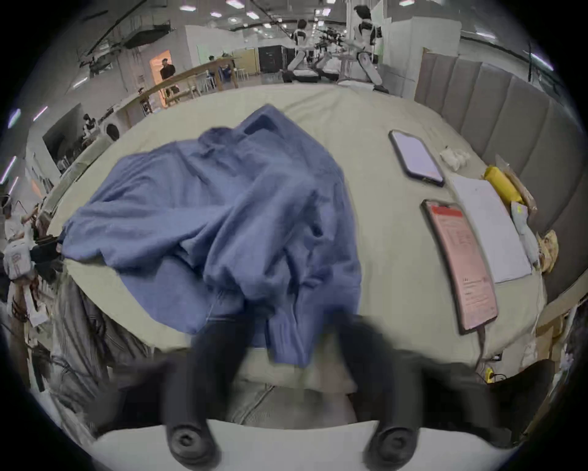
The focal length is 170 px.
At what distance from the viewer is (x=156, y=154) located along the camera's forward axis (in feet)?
0.887

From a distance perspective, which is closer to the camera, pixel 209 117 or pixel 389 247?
pixel 389 247

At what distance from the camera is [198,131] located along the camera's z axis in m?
0.339

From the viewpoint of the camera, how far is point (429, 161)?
23.4 centimetres

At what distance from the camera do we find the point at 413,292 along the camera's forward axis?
126 millimetres

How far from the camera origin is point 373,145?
26.2cm

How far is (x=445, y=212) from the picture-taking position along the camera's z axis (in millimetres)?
167

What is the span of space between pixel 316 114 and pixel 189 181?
1.110 feet

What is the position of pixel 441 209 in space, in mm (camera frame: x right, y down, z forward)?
(190, -34, 170)

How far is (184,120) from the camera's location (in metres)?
0.440

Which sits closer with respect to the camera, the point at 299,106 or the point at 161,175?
the point at 161,175

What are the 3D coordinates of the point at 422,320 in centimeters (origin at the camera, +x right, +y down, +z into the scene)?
(11.0, 7.3, 11.1)

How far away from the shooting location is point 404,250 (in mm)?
150

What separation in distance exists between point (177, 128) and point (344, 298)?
610 mm

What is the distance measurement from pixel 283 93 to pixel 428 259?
27.77 inches

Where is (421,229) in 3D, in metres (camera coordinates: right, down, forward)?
(0.144, -0.007, 0.163)

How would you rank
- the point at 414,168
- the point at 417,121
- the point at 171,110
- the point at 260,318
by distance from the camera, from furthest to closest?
the point at 171,110 > the point at 417,121 > the point at 414,168 > the point at 260,318

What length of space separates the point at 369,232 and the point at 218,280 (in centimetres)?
14.2

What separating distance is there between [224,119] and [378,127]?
38.7 centimetres

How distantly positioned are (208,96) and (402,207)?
45.94 inches

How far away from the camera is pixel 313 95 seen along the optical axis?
0.485 m

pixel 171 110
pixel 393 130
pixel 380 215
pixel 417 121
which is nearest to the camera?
pixel 380 215

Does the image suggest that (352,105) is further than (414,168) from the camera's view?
Yes
